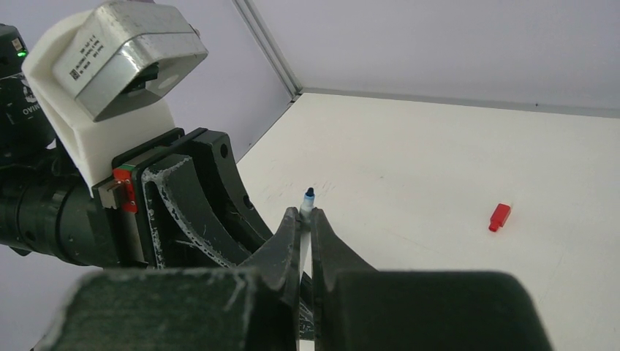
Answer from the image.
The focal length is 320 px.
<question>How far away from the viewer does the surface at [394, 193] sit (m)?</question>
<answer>Roughly 0.460 m from the viewpoint.</answer>
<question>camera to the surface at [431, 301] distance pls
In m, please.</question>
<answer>Looks like 0.033 m.</answer>
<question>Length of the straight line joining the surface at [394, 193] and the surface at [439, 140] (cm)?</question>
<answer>Around 11.5 cm, point to point.</answer>
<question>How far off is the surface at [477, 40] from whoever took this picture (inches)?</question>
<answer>About 17.6 in.</answer>
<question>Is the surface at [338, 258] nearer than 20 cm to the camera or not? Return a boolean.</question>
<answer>True</answer>
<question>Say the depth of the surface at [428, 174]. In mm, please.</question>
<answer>About 455 mm from the camera.</answer>
